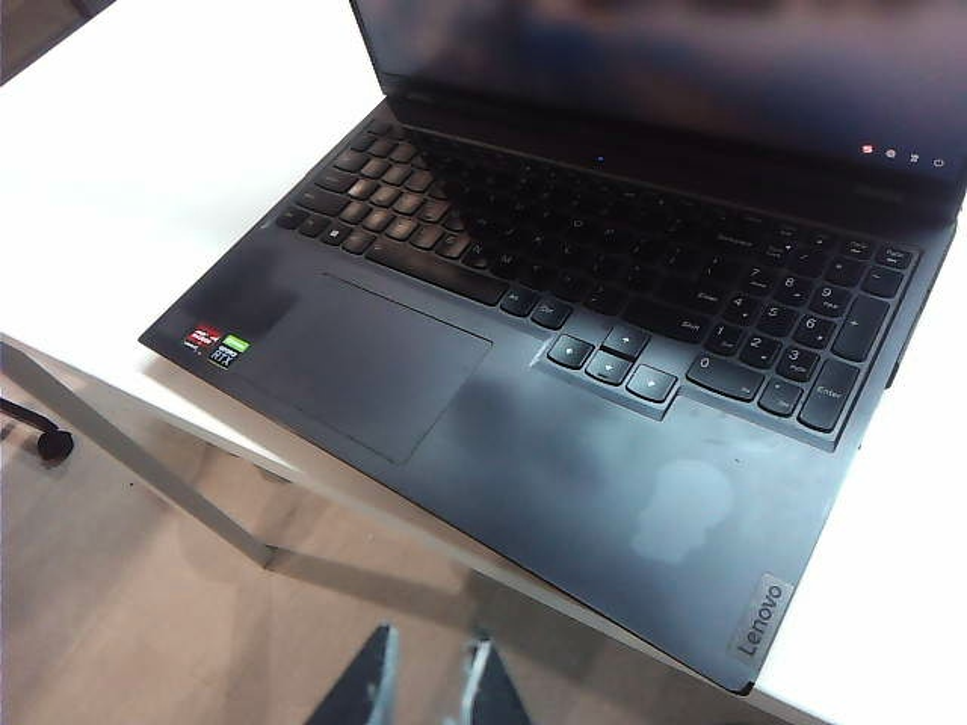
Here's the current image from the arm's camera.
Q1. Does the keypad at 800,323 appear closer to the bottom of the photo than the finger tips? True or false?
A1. false

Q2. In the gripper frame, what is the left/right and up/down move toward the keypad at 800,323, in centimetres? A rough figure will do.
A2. right by 14, down by 6

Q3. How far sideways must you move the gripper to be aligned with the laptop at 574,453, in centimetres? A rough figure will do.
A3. right by 4

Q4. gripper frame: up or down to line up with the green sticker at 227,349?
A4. down

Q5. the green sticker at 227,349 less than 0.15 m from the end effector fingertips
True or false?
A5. false

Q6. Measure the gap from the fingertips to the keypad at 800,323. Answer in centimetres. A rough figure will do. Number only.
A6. 26

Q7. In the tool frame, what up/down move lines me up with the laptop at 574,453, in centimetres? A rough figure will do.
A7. down by 10

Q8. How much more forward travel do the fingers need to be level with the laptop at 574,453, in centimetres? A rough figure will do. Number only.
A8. 17

